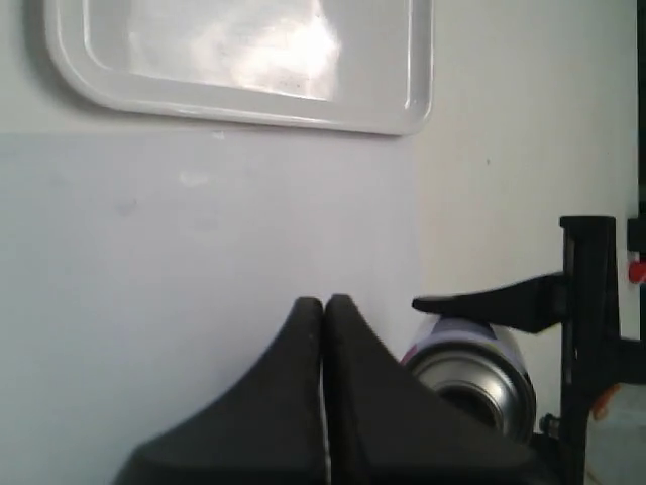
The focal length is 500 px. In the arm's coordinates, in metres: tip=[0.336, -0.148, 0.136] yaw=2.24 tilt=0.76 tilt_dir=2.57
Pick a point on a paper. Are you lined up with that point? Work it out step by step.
Paper: at (203, 223)
Going straight down, the gripper lands at: (93, 252)
Offset right in the picture ≈ 0.059 m
Offset up in the picture ≈ 0.010 m
Picture right, in the arm's axes = (cos(yaw), sin(yaw)) = (cos(2.24), sin(2.24)) = (-0.620, 0.784)
Picture up, in the arm's axes = (-sin(yaw), cos(yaw)) = (-0.784, -0.620)
Move = offset right × picture right + offset up × picture up = 0.059 × (-0.620, 0.784) + 0.010 × (-0.784, -0.620) = (-0.044, 0.040) m
New position = tip + move = (0.336, -0.148) + (-0.044, 0.040) = (0.292, -0.108) m
Length of the move = √((-0.044)² + 0.040²) = 0.059 m
Lined up (within 0.02 m)? 0.059 ≥ 0.02, so no
